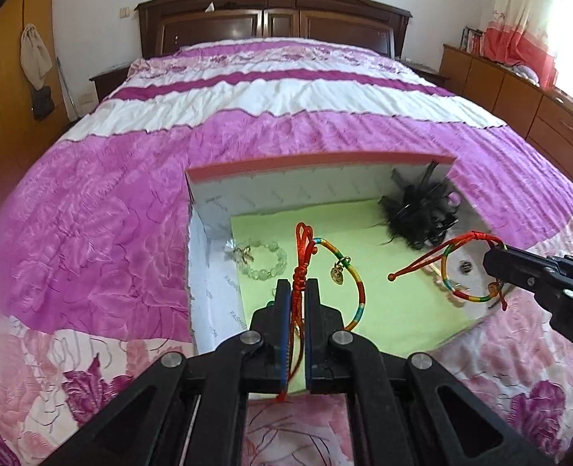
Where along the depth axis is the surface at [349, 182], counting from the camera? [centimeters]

Approx. 23.2 cm.

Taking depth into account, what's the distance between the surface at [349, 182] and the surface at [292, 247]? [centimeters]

Approx. 8.2 cm.

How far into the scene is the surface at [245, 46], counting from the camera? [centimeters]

Approx. 109.9 cm.

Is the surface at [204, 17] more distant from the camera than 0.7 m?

Yes.

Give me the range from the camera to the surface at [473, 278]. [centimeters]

Approx. 21.5 cm.

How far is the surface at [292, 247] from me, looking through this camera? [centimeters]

Approx. 24.0 cm.

